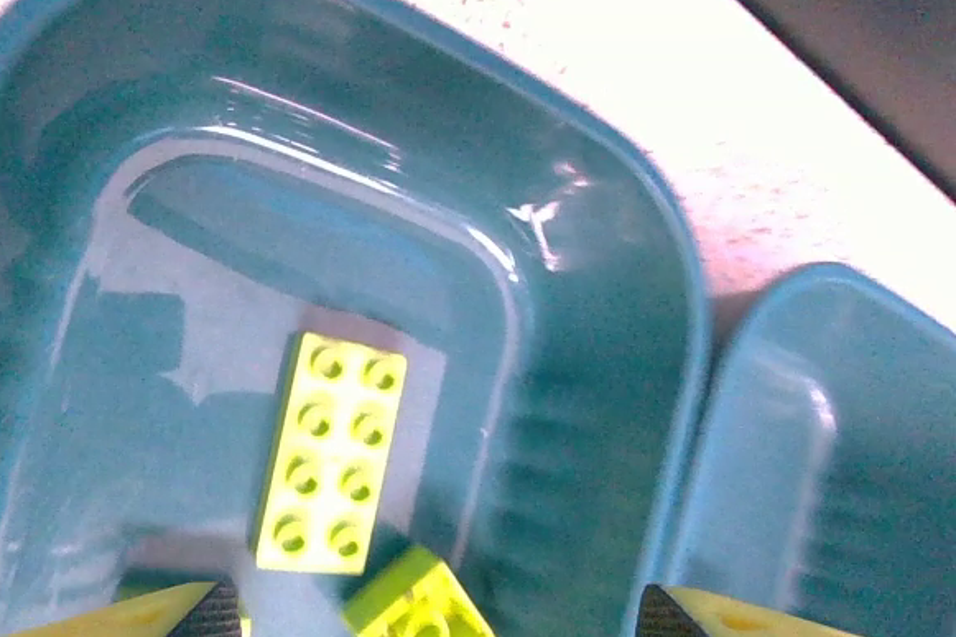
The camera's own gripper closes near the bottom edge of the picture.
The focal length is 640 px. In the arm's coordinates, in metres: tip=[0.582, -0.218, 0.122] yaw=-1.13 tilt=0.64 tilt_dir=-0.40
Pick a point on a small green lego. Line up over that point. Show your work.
Small green lego: pixel (417, 626)
Spot straight below the gripper: (275, 490)
Offset right in the picture: about 0.037 m
Offset up in the picture: about -0.042 m
Picture right, in the arm's axes = (cos(yaw), sin(yaw)) = (cos(-1.13), sin(-1.13)) = (0.427, -0.904)
Picture up, in the arm's axes = (-sin(yaw), cos(yaw)) = (0.904, 0.427)
Move = offset right * picture right + offset up * picture up = 0.037 * (0.427, -0.904) + (-0.042) * (0.904, 0.427) = (-0.022, -0.051) m
Goal = tip + move = (0.582, -0.218) + (-0.022, -0.051) = (0.560, -0.269) m
Length of the move = sqrt((-0.022)^2 + (-0.051)^2) = 0.056 m
Lined up to begin with (within 0.02 m)? 0.056 >= 0.02, so no
